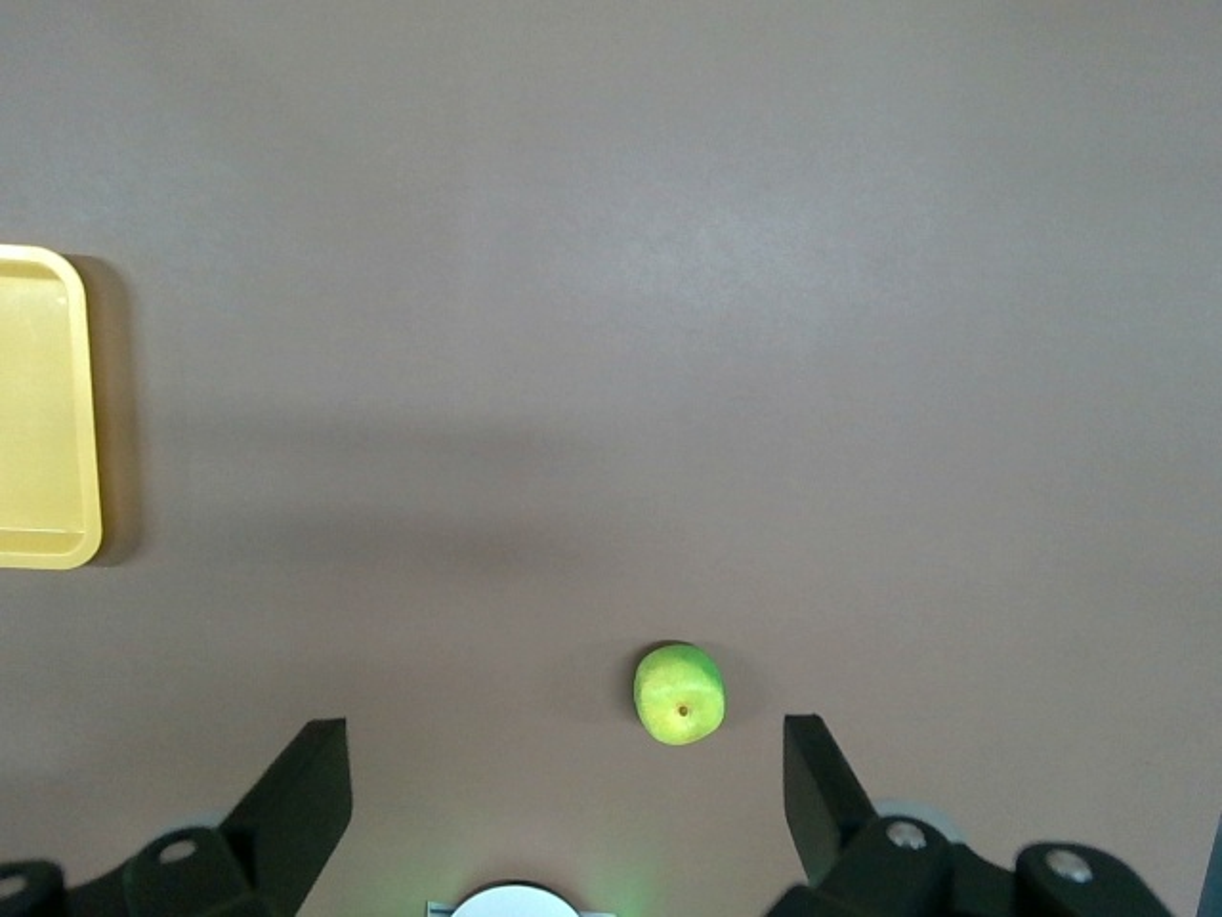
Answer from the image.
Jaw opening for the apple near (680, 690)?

7.9 cm, roughly.

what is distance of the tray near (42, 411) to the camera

The tray near (42, 411) sits about 62.5 cm away.

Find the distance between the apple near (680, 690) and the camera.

I'd say 61.1 cm.

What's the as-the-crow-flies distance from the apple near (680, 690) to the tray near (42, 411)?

Approximately 59.1 cm.

